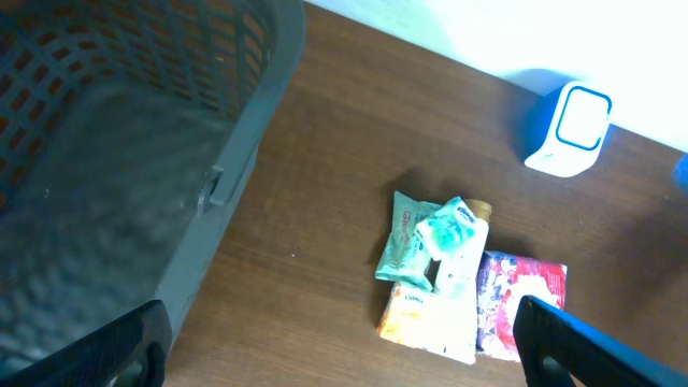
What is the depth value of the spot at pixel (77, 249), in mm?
401 millimetres
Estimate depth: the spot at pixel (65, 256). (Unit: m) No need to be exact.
0.40 metres
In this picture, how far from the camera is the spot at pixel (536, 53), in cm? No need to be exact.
53 centimetres
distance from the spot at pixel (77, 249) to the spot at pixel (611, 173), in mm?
802 millimetres
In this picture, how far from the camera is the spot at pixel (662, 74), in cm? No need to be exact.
50 centimetres
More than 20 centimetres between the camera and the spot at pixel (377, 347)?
Yes
